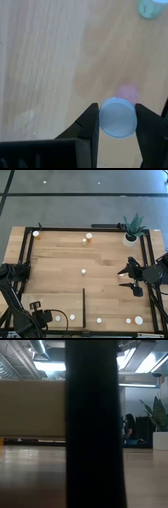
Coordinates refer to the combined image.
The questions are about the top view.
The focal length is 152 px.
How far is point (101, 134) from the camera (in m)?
0.184
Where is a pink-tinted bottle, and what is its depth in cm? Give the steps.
Position in the image: (117, 118)
Edges: (118, 98), (118, 137)
Size in pixels = 137 − 98 = 39 px
Real size ≈ 2.6 cm
Distance = focal length × real size ÷ size in pixels = 152 × 2.6 ÷ 39 = 10.1 cm
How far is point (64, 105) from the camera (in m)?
0.181
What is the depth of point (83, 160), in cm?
4.8
